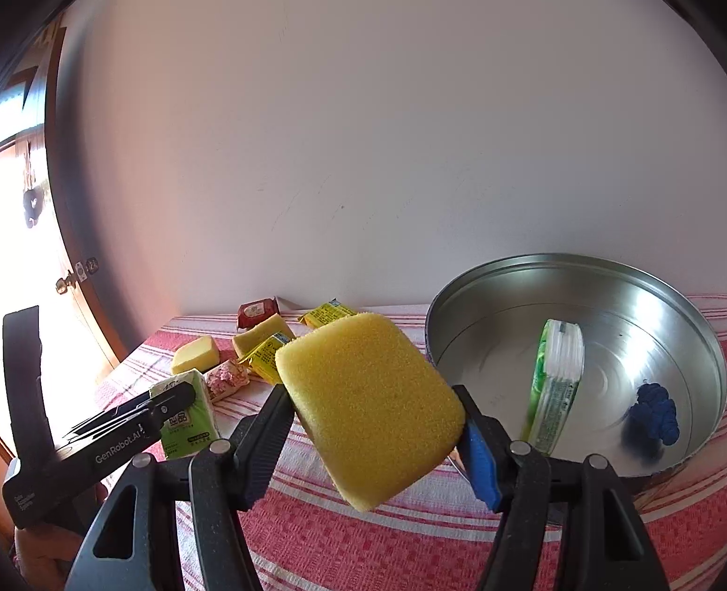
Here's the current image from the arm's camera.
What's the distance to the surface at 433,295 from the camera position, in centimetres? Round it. 37cm
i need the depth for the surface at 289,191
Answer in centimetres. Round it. 37cm
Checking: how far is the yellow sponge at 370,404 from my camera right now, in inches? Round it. 4in
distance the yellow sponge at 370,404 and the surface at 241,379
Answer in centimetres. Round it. 24cm
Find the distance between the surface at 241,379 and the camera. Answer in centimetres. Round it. 28cm
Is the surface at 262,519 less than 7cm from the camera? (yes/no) no
